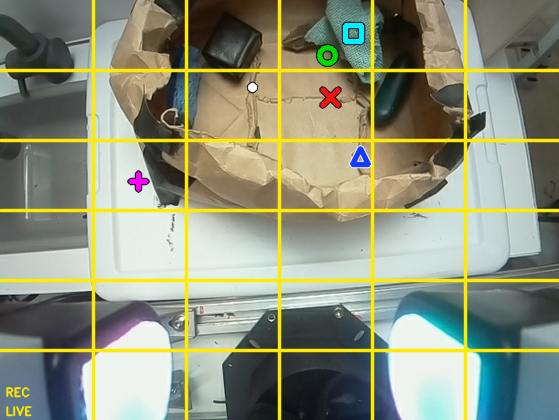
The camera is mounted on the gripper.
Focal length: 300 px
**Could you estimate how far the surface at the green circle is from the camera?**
0.303 m

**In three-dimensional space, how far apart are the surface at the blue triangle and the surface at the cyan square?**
0.108 m

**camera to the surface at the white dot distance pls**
0.297 m

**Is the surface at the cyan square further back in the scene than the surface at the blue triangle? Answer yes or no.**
No

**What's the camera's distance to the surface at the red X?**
0.300 m

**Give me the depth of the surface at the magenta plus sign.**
0.290 m

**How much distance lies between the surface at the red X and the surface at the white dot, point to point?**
0.079 m

